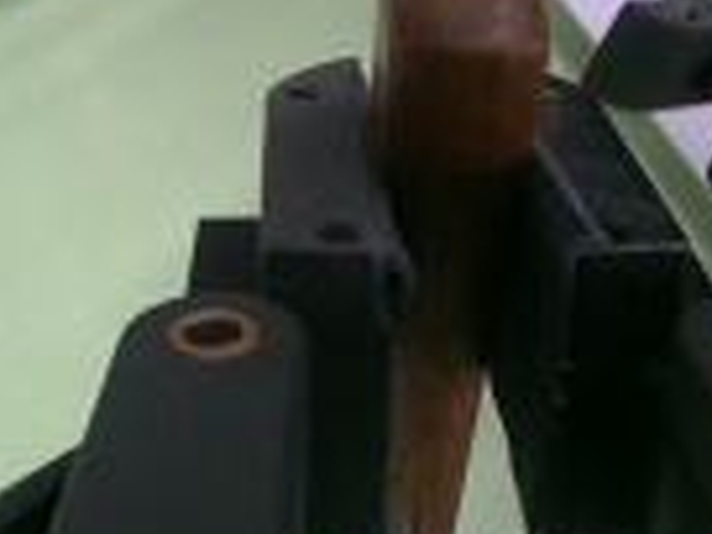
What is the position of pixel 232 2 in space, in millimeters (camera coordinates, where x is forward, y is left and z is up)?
(313, 35, 74)

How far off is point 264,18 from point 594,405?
0.25 metres

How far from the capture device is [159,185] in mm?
277

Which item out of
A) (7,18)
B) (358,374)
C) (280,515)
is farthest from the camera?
(7,18)

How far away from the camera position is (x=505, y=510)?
0.31m

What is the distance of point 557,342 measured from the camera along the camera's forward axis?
8.2cm

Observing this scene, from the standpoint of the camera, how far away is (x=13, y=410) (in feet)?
0.77

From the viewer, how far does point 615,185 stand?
0.09 meters

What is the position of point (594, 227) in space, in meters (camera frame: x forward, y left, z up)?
(0.079, -0.016, 0.003)

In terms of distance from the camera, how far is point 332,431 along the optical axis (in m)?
0.08

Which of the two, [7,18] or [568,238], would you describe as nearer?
[568,238]

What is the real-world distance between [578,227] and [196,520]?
0.115 feet

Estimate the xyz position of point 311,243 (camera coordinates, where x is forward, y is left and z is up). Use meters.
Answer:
(0.079, 0.003, 0.002)

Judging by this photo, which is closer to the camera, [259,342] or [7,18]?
[259,342]

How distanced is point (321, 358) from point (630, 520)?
2.7cm

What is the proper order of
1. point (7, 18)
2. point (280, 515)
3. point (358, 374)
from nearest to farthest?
point (280, 515), point (358, 374), point (7, 18)

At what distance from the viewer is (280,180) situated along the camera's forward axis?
0.284 ft

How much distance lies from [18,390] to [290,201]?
0.559ft

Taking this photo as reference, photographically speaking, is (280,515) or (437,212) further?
(437,212)

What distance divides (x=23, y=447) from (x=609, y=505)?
172mm

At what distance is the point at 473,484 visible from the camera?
30.8 centimetres

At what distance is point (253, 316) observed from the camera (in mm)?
74

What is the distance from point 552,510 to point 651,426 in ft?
0.04
